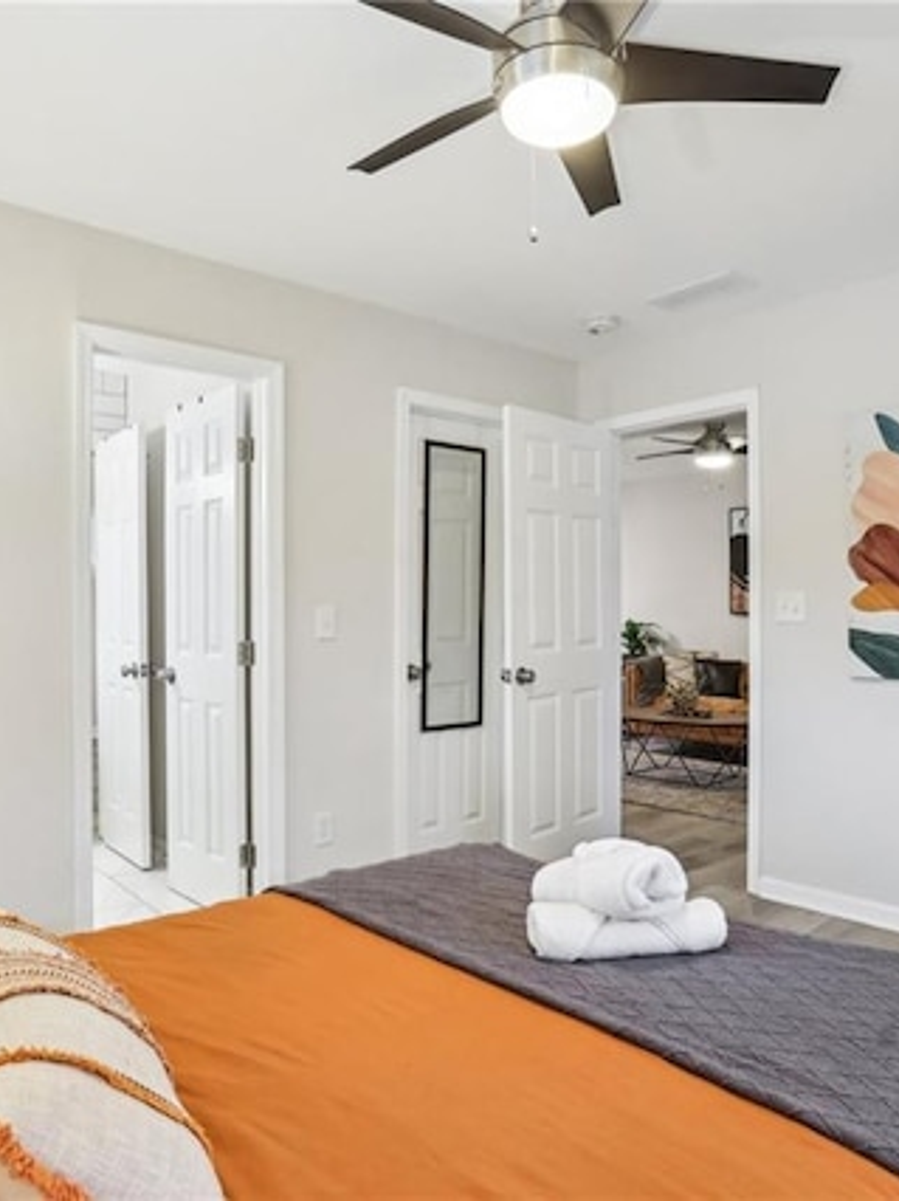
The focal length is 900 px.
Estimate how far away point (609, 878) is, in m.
1.591
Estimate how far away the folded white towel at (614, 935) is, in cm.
158.2
